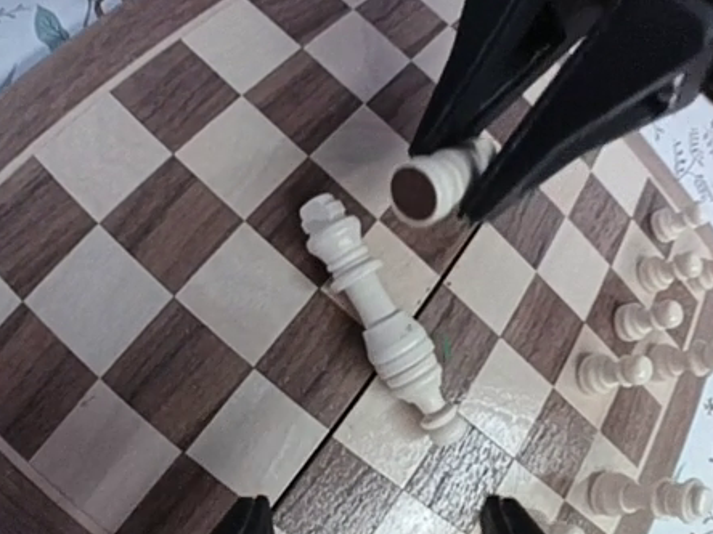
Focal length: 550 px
In this image, which is closer: pixel (x=562, y=283) or pixel (x=418, y=440)?
Pixel (x=418, y=440).

How far away from the viewer does pixel (x=537, y=406) sit (inches)? A rough figure will do.
7 inches.

quick q: pixel (x=548, y=432) farther from cam than pixel (x=97, y=31)?
Yes.

What's the z-distance of pixel (x=65, y=420) from the camera (inches)? A rough figure will do.
5 inches.

depth from camera for pixel (x=368, y=180)
Give it in inches. A rough figure will do.
7 inches.

